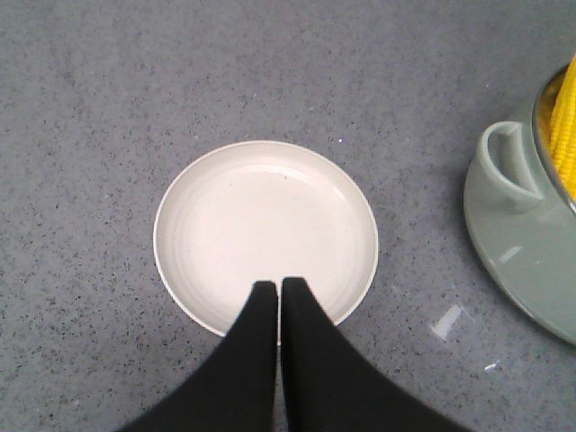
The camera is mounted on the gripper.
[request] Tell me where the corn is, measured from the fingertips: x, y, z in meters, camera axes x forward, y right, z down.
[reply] (0.222, 0.215, -0.087)
